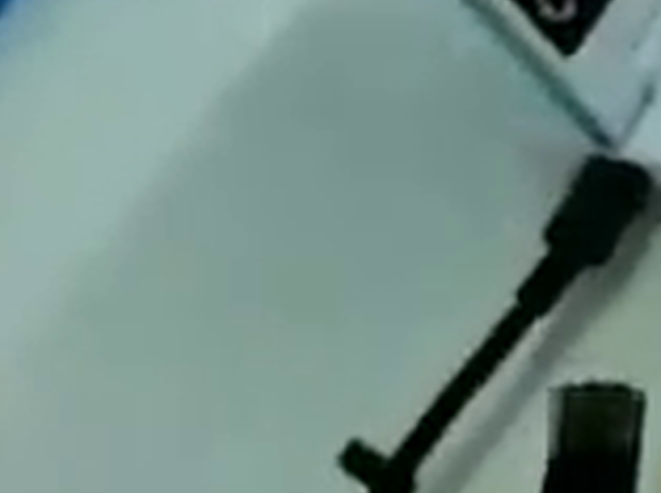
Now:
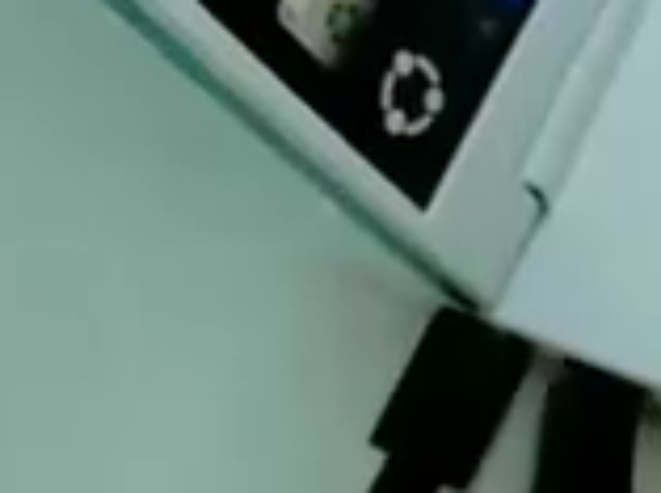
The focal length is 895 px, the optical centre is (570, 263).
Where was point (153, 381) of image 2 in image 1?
[400, 267]
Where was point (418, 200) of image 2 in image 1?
[562, 52]
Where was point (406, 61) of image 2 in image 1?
out of view
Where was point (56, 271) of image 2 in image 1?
[334, 218]
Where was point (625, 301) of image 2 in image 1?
out of view
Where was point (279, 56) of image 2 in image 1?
out of view
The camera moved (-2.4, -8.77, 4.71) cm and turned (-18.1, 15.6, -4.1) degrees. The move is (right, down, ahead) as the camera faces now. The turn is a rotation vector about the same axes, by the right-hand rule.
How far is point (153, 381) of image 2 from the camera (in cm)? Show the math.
In image 1: (400, 267)
Lens distortion: too large to triangulate
Depth by eye ≈ 13.7 cm
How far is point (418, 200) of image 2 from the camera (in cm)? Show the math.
In image 1: (562, 52)
Lens distortion: small
Corrected for the turn = (562, 52) rotated by (18.1, -15.6, 4.1) degrees = (320, -311)
Disparity in y = -311 − 200 = -511 px
Pixels from centre = -311 − 263 = -574 px
Depth = (focal length × move down − pixels from centre × move ahead) ÷ disparity = (895 × (-8.77) − (-574) × 4.71) ÷ (-511) = (-7849.15 − (-2703.54)) ÷ (-511) = -5145.61 ÷ (-511) = 10.1 cm
